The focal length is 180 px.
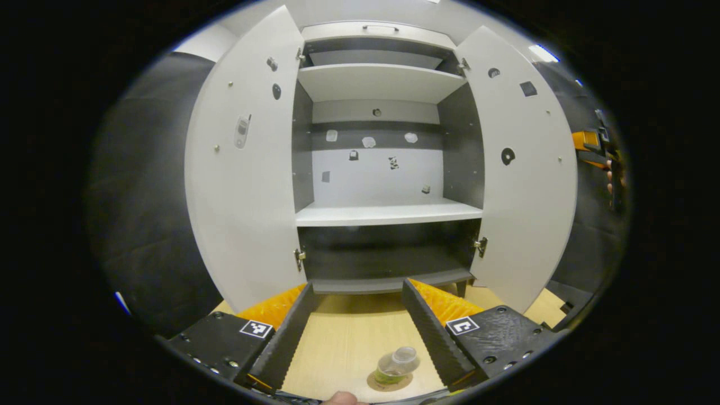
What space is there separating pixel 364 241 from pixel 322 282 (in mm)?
255

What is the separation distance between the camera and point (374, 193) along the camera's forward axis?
0.635 meters

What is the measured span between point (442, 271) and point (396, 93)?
2.159 feet

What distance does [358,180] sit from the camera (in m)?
0.622

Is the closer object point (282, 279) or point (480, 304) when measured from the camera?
point (282, 279)

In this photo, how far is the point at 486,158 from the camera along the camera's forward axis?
0.336 m

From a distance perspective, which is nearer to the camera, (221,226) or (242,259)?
(221,226)

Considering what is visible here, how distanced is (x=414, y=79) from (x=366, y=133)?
0.275 m

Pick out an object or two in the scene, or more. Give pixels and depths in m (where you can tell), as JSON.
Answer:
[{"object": "bottle", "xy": [396, 364]}, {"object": "brown coaster", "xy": [379, 387]}, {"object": "cabinet", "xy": [388, 214], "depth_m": 0.401}]

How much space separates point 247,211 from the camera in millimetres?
194

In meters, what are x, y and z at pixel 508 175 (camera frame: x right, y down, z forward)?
(0.306, -0.070, 0.270)

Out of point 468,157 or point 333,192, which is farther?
point 333,192

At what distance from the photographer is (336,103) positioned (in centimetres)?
54.9

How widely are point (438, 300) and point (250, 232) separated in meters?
0.219

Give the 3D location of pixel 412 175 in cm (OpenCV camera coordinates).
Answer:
(19.4, -12.5, 62.2)

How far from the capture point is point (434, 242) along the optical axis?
23.82 inches

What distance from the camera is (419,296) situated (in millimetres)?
107

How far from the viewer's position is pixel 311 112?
0.536m
